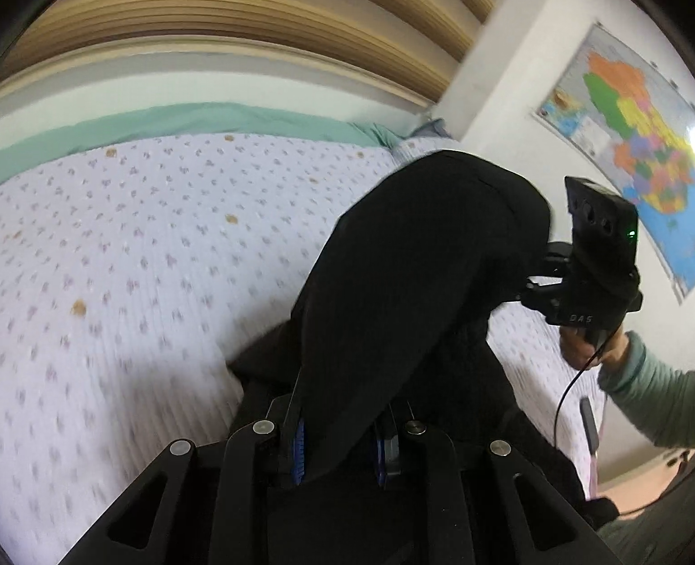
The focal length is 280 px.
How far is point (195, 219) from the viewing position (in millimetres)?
353

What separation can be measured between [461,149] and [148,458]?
39.76 inches

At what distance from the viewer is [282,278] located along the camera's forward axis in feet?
1.213

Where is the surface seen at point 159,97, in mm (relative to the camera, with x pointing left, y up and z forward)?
(382, 389, 374)

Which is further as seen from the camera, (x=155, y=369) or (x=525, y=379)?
(x=525, y=379)

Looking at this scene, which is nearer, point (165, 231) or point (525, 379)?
point (165, 231)

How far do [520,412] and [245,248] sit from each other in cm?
47.4

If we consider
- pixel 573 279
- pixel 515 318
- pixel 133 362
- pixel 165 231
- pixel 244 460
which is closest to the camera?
pixel 244 460

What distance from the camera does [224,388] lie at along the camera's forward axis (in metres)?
0.247

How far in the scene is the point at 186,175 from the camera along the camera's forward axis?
38.2 cm

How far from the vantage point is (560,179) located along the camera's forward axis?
729 mm

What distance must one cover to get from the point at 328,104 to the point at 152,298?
0.661 metres

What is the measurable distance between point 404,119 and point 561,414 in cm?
100.0

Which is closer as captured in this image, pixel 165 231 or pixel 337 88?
pixel 165 231

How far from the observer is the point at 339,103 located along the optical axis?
66.3cm

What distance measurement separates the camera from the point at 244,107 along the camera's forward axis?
0.517 m

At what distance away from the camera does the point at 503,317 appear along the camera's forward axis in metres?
0.553

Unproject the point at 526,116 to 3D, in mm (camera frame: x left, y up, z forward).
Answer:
(-663, 632, 735)

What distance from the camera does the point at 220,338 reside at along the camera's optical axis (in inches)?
11.05

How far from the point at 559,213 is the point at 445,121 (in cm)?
53.0

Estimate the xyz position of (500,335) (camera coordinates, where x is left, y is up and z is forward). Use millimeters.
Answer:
(-320, -106, 508)

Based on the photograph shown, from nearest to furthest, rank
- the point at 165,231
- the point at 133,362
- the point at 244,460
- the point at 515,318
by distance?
the point at 244,460, the point at 133,362, the point at 165,231, the point at 515,318

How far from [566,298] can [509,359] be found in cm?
35.8
